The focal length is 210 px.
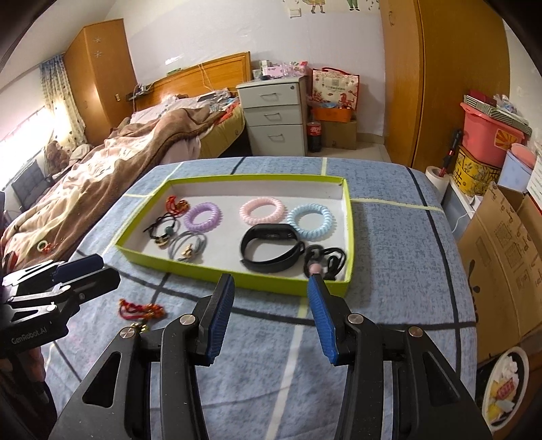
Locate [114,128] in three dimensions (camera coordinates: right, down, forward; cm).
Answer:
(-164.3, -105.9, 156.7)

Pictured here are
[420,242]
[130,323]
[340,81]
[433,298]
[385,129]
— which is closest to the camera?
[433,298]

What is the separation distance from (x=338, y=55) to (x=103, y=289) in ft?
5.81

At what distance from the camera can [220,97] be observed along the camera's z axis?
1.32m

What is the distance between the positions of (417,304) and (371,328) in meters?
0.13

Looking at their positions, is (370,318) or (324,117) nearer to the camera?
(370,318)

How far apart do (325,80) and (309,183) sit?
1.37 m

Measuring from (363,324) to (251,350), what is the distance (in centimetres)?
11.4

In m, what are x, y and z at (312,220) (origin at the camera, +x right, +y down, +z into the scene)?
(0.050, -0.009, 0.243)

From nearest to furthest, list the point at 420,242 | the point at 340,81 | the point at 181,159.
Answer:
the point at 420,242 → the point at 181,159 → the point at 340,81

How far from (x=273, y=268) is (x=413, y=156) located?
993 millimetres

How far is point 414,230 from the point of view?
8.19 inches

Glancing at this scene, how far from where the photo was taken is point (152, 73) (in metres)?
1.51

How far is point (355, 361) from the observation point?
5.5 cm

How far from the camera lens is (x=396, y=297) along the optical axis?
0.521 ft

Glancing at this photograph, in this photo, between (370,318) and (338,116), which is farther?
(338,116)

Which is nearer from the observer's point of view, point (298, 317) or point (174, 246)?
point (298, 317)

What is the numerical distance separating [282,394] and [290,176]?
0.799 ft

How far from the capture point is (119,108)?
153.4 centimetres

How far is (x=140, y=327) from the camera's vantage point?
163mm

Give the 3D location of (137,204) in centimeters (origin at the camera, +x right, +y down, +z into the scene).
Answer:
(-25.2, -4.4, 33.8)

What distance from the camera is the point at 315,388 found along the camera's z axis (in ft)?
0.40

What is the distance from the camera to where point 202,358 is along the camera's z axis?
6.3 centimetres
